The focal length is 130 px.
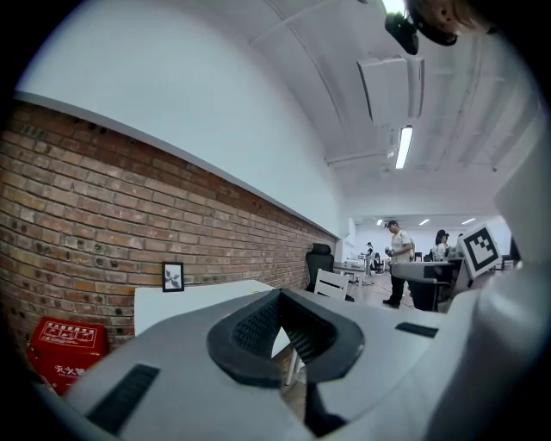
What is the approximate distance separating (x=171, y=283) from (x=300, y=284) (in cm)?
158.5

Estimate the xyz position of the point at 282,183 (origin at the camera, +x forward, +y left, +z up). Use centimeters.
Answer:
(114.1, -5.2, 35.4)

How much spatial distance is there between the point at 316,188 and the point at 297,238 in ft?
2.643

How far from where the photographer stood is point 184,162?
61.3cm

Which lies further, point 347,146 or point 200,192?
point 347,146

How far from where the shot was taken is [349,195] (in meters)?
3.434

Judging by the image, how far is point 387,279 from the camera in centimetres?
414.6

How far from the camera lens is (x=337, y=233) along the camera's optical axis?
2.919m

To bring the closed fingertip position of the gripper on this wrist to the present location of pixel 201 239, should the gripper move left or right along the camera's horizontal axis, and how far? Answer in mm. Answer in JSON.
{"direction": "left", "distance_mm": 454}

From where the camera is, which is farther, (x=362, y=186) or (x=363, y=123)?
(x=362, y=186)

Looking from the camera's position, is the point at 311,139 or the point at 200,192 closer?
the point at 200,192

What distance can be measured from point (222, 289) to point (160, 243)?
17.07 inches

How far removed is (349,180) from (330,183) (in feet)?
4.776

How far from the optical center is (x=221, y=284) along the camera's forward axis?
2.546ft

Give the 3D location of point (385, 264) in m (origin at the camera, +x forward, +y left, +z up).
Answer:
(5.317, -5.506, -2.173)

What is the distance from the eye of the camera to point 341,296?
3.202ft

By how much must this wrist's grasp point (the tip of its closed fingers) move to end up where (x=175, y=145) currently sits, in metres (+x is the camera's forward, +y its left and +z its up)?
(0.345, 0.477, 0.409)

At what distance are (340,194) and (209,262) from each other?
3.626 metres

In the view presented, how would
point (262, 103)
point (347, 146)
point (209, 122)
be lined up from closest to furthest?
point (209, 122)
point (262, 103)
point (347, 146)

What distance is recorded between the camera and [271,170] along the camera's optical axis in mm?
1015

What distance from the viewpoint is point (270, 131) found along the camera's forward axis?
1.011 m

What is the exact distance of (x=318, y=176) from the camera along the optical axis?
1.965 metres

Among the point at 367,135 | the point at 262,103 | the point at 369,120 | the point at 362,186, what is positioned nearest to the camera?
the point at 262,103

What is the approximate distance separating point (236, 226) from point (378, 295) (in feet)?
12.889

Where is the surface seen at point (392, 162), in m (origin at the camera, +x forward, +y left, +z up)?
(2.119, -2.493, 1.301)

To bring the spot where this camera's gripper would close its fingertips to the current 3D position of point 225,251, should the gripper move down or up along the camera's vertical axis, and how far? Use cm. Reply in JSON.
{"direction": "down", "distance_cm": 14.6}

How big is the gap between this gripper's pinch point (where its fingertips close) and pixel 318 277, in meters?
1.356
